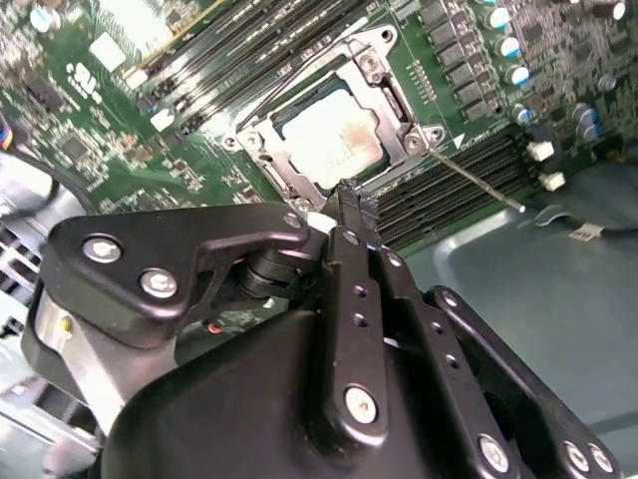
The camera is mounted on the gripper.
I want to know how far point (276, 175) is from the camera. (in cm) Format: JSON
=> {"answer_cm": 21.6}
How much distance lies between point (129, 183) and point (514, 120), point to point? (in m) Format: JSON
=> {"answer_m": 0.213}
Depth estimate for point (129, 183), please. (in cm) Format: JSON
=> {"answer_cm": 22.5}
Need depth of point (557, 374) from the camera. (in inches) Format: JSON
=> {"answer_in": 5.9}
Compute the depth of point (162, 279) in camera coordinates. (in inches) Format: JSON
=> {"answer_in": 2.8}
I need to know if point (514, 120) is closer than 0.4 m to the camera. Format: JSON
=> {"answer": true}
